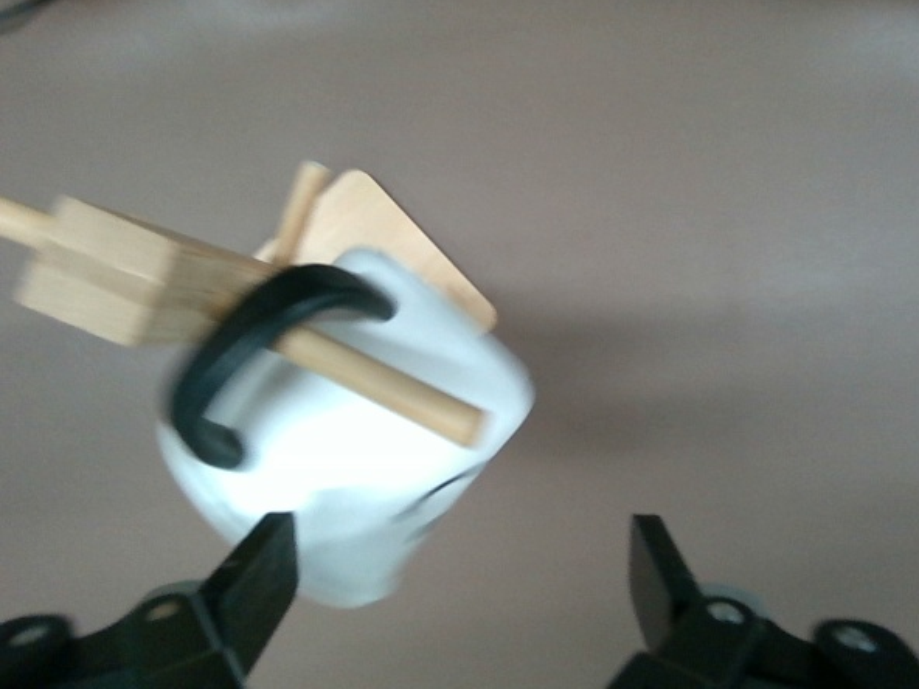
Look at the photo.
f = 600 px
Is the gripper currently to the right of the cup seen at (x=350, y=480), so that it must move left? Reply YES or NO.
YES

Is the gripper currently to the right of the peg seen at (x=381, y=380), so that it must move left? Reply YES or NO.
YES

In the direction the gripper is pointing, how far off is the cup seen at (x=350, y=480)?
0.6 inches in the pointing direction.

